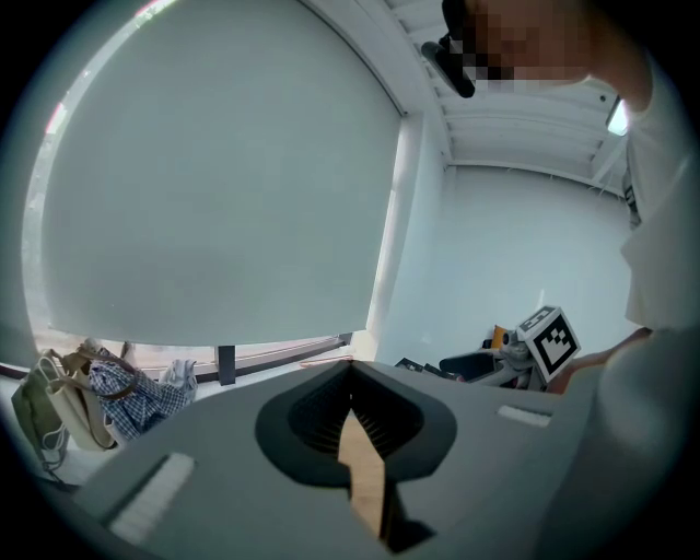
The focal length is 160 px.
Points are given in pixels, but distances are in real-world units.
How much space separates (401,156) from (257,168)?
1.125 metres

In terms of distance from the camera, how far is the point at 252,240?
0.563 meters

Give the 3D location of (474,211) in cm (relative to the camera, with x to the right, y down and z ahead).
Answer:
(147.2, -79.4, 160.1)

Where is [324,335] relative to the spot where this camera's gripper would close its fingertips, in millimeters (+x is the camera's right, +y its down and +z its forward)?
(-158, 282, 827)

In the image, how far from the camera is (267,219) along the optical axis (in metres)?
0.584

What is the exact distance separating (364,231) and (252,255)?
2.199ft

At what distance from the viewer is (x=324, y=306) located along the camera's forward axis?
0.896 m

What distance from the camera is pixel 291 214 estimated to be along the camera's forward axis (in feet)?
2.142

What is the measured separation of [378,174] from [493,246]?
5.061 ft

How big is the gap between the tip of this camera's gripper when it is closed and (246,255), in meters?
0.617

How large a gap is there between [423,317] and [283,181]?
1.985 metres

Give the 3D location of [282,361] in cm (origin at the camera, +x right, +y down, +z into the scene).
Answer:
(-40.3, 50.2, 89.3)

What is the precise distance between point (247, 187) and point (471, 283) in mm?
2126

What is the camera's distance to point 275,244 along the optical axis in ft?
2.077

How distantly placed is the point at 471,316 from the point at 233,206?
2.228 m

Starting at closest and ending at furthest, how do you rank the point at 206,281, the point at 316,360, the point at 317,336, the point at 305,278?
the point at 206,281
the point at 305,278
the point at 317,336
the point at 316,360

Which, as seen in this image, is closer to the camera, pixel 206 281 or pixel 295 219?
pixel 206 281

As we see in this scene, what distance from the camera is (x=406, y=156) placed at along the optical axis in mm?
1089

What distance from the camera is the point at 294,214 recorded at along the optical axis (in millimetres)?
663

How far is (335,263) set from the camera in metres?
0.889

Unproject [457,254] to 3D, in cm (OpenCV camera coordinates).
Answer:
(126.6, -28.5, 172.1)

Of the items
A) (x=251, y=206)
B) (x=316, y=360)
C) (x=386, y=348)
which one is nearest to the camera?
(x=251, y=206)

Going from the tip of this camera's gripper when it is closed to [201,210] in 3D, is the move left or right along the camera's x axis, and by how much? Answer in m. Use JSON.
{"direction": "left", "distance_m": 0.490}

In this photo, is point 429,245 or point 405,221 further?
point 429,245

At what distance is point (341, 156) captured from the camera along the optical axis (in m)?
0.754

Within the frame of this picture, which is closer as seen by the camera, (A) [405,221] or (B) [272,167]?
(B) [272,167]

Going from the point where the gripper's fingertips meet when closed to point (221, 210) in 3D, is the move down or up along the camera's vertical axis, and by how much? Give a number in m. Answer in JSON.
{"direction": "up", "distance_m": 0.285}
